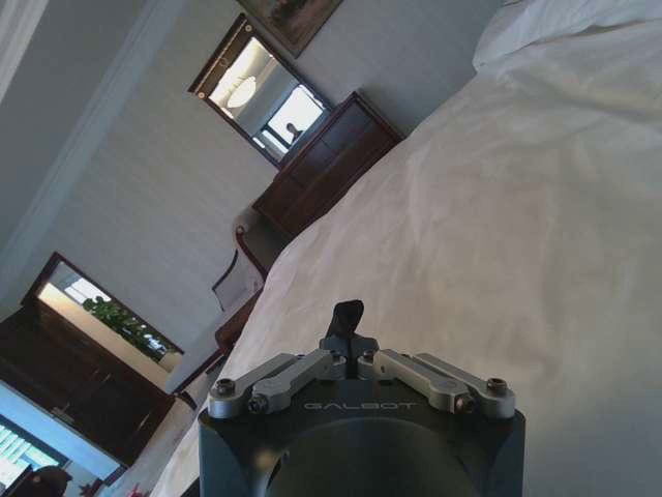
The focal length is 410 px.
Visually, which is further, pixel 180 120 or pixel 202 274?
pixel 202 274

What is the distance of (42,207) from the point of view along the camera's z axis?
12.777 feet

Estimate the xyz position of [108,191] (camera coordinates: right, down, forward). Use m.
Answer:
(-2.071, -0.577, 3.836)

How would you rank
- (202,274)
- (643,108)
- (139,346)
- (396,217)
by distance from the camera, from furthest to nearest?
(139,346)
(202,274)
(396,217)
(643,108)

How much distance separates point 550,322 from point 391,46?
3188 millimetres

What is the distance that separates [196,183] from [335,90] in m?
1.499

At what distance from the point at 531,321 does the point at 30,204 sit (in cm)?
459.6

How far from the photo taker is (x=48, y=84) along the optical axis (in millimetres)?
2791

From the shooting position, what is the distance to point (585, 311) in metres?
0.272

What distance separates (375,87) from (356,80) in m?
0.164

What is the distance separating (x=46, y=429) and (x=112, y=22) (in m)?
3.873

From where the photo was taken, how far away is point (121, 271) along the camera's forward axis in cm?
418.8

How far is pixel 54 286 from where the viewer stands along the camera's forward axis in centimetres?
471.1

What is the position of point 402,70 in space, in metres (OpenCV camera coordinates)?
(0.590, -1.384, 3.088)

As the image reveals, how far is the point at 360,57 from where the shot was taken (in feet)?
10.134

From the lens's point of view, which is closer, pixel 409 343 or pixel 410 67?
pixel 409 343

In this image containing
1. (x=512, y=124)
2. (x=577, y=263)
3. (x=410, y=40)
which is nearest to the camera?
(x=577, y=263)

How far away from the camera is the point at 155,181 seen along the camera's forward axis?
3734mm

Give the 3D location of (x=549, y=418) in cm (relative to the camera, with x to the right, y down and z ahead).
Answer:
(13.2, 9.9, 23.7)

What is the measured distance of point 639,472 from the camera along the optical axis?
0.183 metres

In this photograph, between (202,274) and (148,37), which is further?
(202,274)

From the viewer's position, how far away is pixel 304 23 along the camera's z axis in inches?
119.82

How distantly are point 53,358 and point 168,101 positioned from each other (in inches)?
119.48
